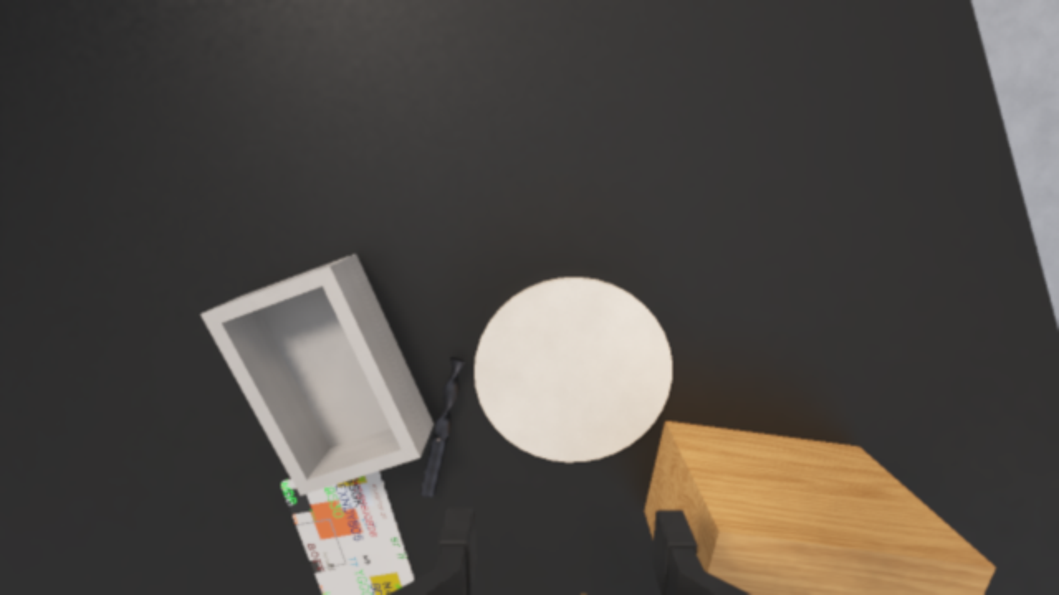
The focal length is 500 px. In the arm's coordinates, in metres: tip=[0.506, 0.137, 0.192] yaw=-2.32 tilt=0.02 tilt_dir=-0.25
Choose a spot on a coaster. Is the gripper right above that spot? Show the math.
Coaster: pixel (573, 369)
Going straight down, the gripper lands at: (555, 398)
Gap right in the picture ~ 0.008 m
Gap up in the picture ~ 0.016 m
Picture right, in the arm's axes = (cos(yaw), sin(yaw)) = (cos(-2.32), sin(-2.32)) = (-0.681, -0.732)
Picture up, in the arm's axes = (-sin(yaw), cos(yaw)) = (0.732, -0.681)
Move = gap right * picture right + gap up * picture up = 0.008 * (-0.681, -0.732) + 0.016 * (0.732, -0.681) = (0.006, -0.017) m
New position = tip + move = (0.506, 0.137) + (0.006, -0.017) = (0.512, 0.120) m
Length of the move = sqrt(0.006**2 + (-0.017)**2) = 0.018 m
Lined up (within 0.02 m)? 0.018 < 0.02, so yes
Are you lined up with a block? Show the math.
Block: pixel (806, 518)
Going straight down, the gripper lands at: (555, 398)
Gap right in the picture ~ 0.095 m
Gap up in the picture ~ -0.018 m
Picture right, in the arm's axes = (cos(yaw), sin(yaw)) = (cos(-2.32), sin(-2.32)) = (-0.681, -0.732)
Picture up, in the arm's axes = (-sin(yaw), cos(yaw)) = (0.732, -0.681)
Move = gap right * picture right + gap up * picture up = 0.095 * (-0.681, -0.732) + (-0.018) * (0.732, -0.681) = (-0.078, -0.057) m
New position = tip + move = (0.506, 0.137) + (-0.078, -0.057) = (0.428, 0.080) m
Length of the move = sqrt((-0.078)**2 + (-0.057)**2) = 0.097 m
Lined up (within 0.02 m)? 0.097 >= 0.02, so no
